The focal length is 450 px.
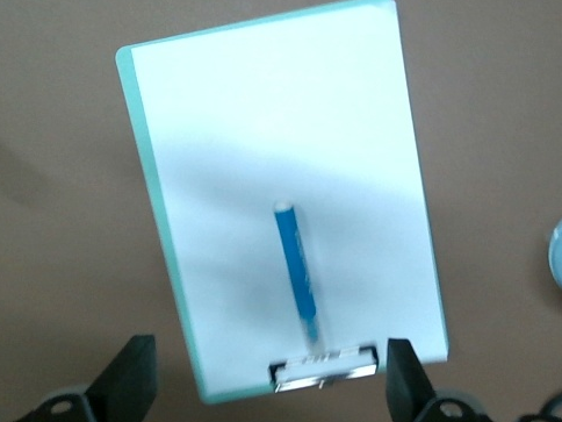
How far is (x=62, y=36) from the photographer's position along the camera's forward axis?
35.7cm

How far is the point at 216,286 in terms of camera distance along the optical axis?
0.387 meters

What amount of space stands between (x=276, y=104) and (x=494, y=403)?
327mm

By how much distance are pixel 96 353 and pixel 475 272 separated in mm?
336

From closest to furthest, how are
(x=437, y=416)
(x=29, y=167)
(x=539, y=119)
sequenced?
(x=437, y=416), (x=539, y=119), (x=29, y=167)

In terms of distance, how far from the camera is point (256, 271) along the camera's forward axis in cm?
38.4

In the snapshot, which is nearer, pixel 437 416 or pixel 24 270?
pixel 437 416

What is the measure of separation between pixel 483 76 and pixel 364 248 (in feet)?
0.560

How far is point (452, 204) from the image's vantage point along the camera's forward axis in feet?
1.212

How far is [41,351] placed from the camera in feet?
1.332

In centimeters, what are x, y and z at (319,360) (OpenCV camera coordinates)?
(3.4, 12.9, 39.2)

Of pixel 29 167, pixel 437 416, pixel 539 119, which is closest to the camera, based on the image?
pixel 437 416

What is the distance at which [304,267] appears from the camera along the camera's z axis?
376mm

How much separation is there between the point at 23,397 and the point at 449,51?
0.470 metres

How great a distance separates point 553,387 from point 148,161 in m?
0.406

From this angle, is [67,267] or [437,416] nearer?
[437,416]

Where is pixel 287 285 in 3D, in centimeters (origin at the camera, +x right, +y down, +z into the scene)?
(0.6, 6.3, 38.5)

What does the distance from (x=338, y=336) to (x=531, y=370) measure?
177 mm

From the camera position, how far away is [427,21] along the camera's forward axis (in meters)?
0.344

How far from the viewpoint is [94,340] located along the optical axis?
402 millimetres

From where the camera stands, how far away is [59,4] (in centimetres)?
35.2

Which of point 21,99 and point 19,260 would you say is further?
point 19,260

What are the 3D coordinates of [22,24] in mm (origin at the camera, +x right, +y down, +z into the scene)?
(-204, -147, 356)
